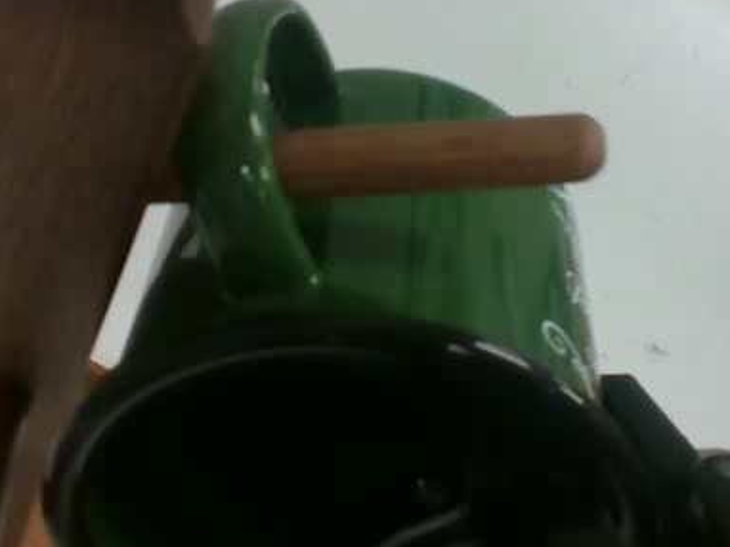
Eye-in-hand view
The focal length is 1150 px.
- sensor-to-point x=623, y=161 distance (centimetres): 54.8
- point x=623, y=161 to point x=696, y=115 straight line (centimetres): 5.7
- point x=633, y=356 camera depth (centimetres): 50.4
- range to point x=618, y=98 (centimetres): 56.5
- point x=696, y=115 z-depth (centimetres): 57.6
